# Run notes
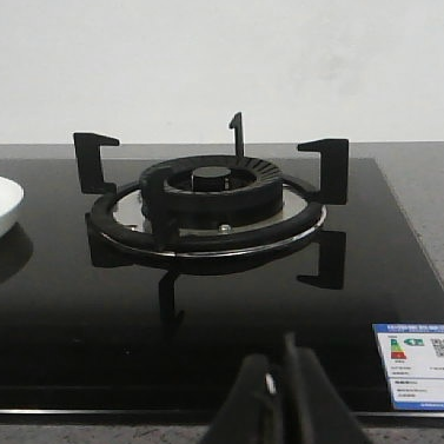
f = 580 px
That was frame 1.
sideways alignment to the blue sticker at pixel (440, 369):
Right 0.07 m
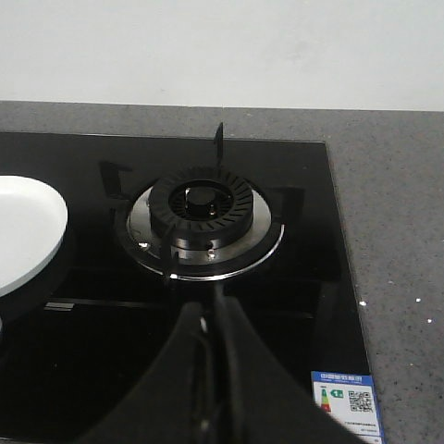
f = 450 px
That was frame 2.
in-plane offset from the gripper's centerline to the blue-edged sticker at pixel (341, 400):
Right 0.10 m, down 0.18 m
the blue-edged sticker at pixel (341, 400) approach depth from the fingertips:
0.17 m
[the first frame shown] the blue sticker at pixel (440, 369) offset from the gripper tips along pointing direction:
0.13 m
